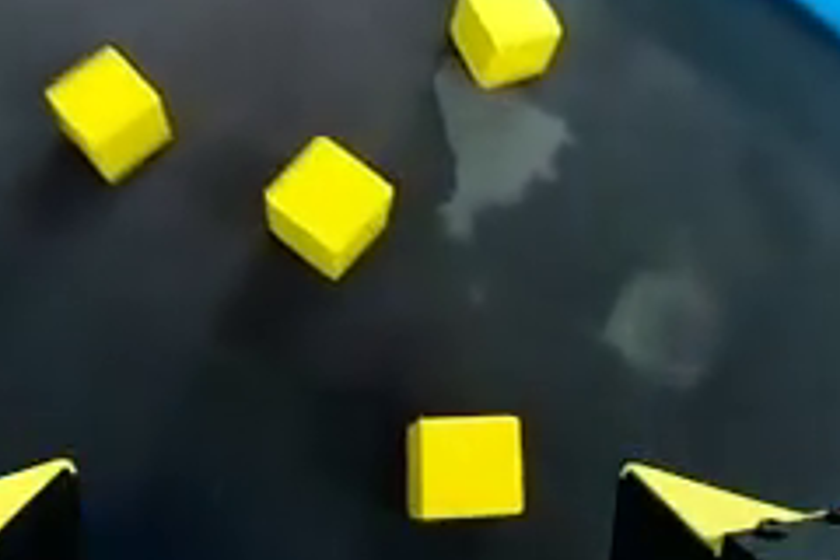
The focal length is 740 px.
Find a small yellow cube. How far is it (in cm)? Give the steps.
Location: (106, 103)
Edges: (76, 68), (146, 156)
Size in the image = sqrt((146 - 76)^2 + (156 - 68)^2) = 112 px
True size: about 4.1 cm
Depth = focal length * true size / size in the image = 740 * 4.1 / 112 = 27.1 cm
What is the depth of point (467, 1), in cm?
27.5
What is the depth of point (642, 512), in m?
0.102
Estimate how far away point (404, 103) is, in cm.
28.5
